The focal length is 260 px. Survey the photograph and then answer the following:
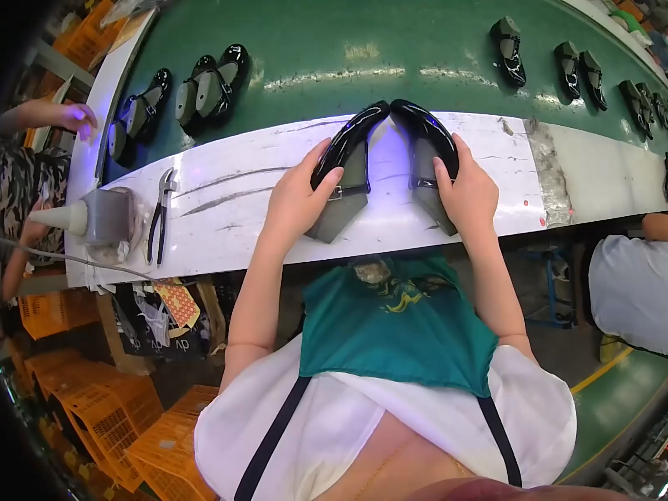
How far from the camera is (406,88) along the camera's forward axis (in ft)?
1.479

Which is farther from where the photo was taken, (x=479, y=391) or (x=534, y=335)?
(x=534, y=335)

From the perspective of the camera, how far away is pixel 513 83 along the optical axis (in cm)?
43.3

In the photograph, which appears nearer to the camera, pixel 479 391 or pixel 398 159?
pixel 479 391

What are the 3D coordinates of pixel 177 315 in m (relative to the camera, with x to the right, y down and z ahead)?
(-0.417, 0.167, 0.564)

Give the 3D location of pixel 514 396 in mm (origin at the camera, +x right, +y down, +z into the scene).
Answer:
(176, 152, 179)

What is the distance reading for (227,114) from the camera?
1.535 ft

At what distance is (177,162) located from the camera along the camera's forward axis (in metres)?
0.435

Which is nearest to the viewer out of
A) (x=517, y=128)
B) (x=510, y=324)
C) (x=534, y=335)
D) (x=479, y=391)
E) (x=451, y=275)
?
(x=479, y=391)

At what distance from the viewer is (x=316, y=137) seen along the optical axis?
0.412 m

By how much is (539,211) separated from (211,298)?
33.24 inches

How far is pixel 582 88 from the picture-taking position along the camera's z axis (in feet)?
1.274

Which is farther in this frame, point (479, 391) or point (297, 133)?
point (297, 133)

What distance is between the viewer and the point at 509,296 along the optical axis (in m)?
0.319

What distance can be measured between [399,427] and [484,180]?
0.319 m

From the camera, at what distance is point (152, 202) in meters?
0.424

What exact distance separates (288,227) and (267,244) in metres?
0.035

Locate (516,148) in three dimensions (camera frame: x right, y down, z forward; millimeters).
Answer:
(355, -206, 381)

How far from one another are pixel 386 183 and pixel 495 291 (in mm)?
243

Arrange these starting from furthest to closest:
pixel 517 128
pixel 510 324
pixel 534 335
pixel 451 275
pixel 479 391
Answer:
1. pixel 534 335
2. pixel 451 275
3. pixel 517 128
4. pixel 510 324
5. pixel 479 391

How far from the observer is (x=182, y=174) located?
434 mm

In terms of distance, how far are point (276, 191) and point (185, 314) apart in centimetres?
44.6

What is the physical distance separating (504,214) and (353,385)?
15.02 inches
